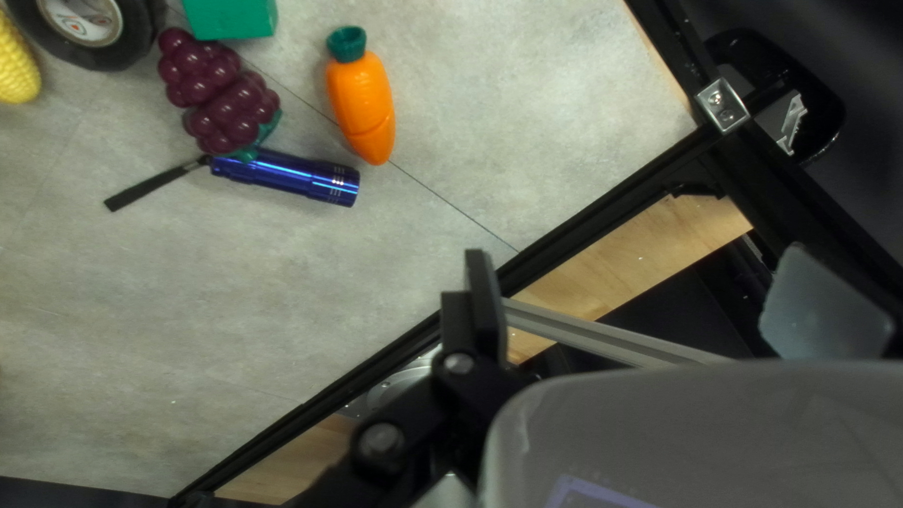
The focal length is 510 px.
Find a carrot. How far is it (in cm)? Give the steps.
Pixel: (359, 89)
Endpoints: (342, 27), (379, 164)
Size in the image = √((379 − 342)² + (164 − 27)²) = 142 px
Real size ≈ 7.8 cm
Distance = focal length × real size ÷ size in the image = 510 × 7.8 ÷ 142 = 28.0 cm
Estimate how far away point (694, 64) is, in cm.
32.2
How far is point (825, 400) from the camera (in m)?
0.07
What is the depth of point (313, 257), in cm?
39.5
